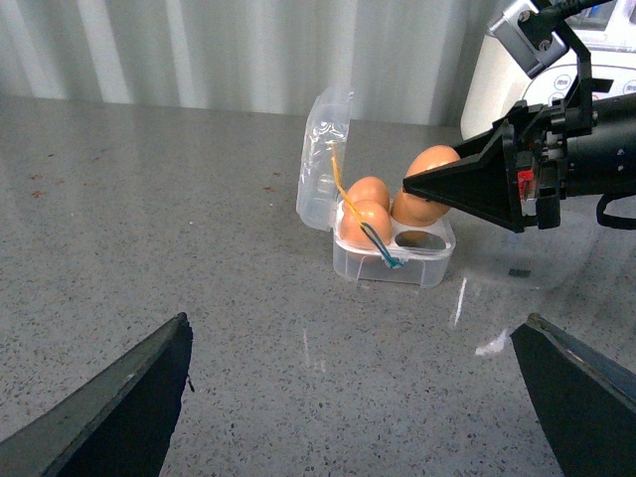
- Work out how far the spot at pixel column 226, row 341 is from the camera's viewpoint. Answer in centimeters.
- 27.3 centimetres, roughly.
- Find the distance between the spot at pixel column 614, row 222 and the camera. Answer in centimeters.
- About 27.5 centimetres.
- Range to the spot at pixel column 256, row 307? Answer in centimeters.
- About 30.3 centimetres.
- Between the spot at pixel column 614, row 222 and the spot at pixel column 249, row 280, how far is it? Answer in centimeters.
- Best guess: 27.4 centimetres.
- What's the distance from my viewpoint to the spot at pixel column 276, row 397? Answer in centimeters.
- The spot at pixel column 276, row 397 sits about 23.7 centimetres away.
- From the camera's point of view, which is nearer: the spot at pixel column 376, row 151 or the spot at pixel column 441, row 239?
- The spot at pixel column 441, row 239 is closer to the camera.
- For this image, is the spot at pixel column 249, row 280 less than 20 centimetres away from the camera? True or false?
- false
